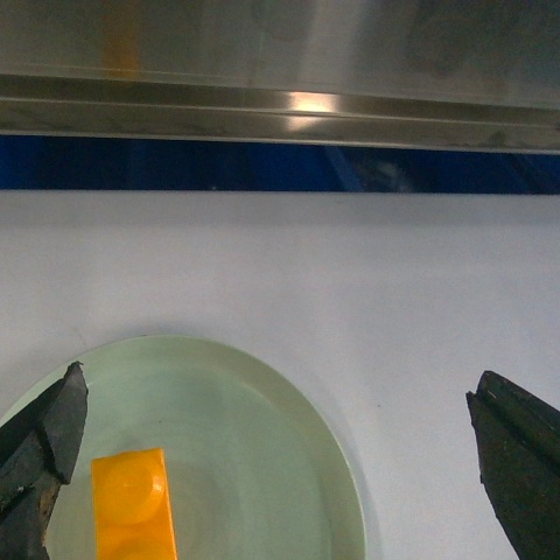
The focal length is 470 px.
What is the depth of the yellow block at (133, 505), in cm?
17.3
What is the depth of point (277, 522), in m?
0.229
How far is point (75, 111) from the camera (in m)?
0.230
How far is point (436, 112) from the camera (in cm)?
26.9
